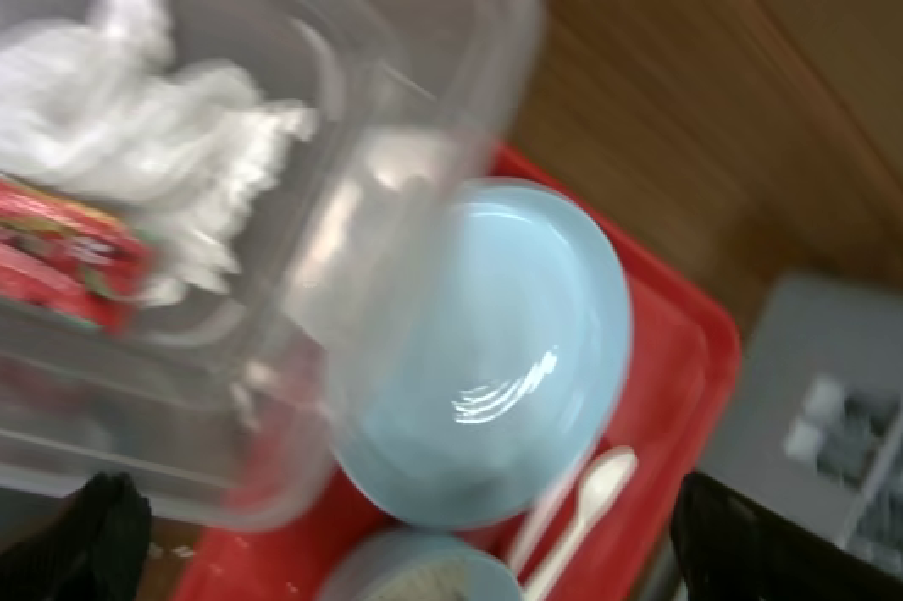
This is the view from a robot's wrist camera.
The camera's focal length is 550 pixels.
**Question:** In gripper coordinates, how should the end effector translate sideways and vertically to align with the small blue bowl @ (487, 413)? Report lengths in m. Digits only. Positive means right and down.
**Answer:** +0.043, +0.119

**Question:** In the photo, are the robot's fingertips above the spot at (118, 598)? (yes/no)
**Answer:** Yes

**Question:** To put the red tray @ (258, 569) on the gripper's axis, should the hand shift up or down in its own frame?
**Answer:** down

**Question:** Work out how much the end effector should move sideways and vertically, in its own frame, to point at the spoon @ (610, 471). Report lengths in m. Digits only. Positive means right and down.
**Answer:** +0.129, +0.179

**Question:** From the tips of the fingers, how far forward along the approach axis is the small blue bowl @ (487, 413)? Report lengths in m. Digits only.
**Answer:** 0.182

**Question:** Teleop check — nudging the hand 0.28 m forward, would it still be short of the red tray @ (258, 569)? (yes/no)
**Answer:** No

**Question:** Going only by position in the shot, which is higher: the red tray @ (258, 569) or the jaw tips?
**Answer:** The jaw tips

